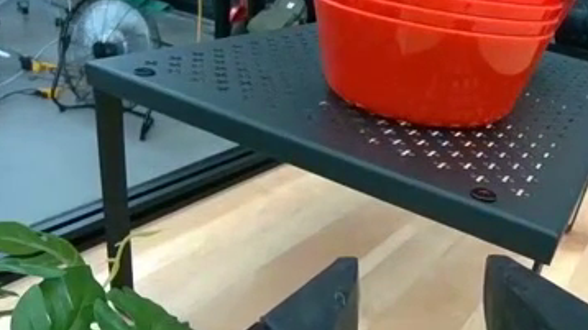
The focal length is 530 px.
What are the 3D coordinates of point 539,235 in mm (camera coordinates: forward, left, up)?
(162, -80, -23)

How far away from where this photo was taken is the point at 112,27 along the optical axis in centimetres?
261.9

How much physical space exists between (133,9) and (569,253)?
97.57 inches

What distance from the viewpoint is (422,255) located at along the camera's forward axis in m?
0.41

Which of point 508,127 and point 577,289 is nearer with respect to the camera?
point 508,127

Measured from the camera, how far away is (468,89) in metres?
0.23

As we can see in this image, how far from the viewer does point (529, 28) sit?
0.22 metres

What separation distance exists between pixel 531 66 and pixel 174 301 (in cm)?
25.2

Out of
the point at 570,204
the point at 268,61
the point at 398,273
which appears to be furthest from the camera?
the point at 398,273

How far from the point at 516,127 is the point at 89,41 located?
8.782 feet

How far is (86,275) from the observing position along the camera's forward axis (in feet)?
0.75

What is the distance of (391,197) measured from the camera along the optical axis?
191 mm

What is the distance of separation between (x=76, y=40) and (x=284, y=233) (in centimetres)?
254.0

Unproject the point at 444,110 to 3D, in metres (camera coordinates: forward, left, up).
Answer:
(0.236, -0.068, 0.025)

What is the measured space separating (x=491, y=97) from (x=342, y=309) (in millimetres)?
185

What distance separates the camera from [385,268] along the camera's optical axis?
387mm

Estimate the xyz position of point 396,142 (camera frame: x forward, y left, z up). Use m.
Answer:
(0.217, -0.043, 0.009)

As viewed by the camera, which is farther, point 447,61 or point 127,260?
point 127,260

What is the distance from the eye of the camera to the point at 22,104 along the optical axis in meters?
2.86

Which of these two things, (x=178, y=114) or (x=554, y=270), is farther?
(x=554, y=270)

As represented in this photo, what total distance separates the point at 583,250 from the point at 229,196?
1.042ft

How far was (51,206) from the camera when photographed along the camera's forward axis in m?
2.05

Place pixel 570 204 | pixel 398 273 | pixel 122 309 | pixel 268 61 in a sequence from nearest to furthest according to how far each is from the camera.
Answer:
1. pixel 570 204
2. pixel 122 309
3. pixel 268 61
4. pixel 398 273
